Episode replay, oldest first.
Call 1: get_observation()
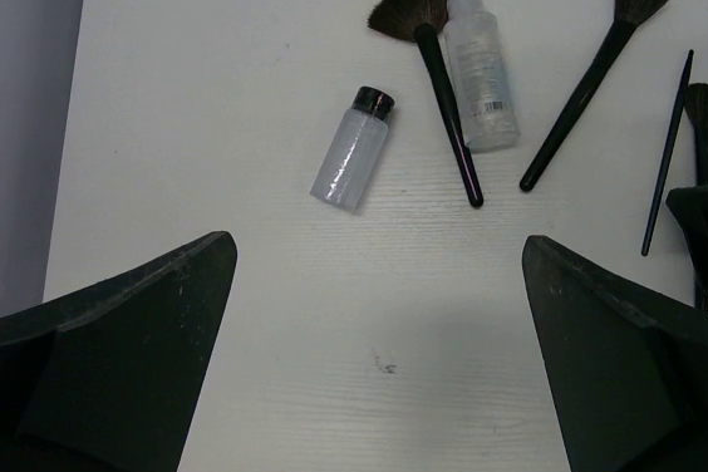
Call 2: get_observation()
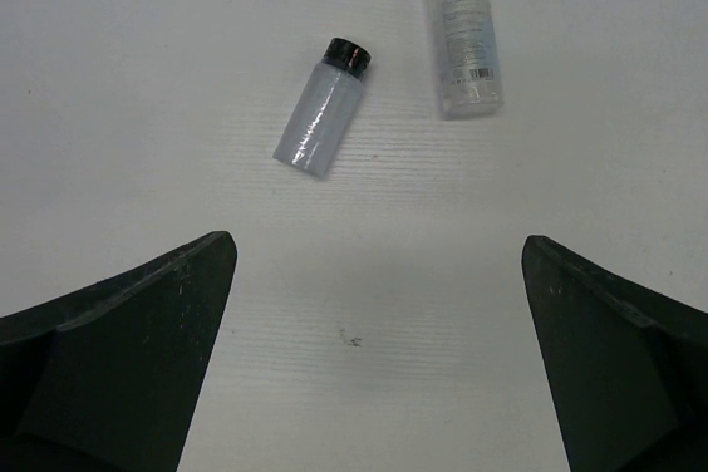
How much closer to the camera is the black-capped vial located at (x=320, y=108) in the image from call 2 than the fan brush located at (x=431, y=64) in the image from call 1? 6.3 cm
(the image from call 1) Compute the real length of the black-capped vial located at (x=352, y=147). 9.0 cm
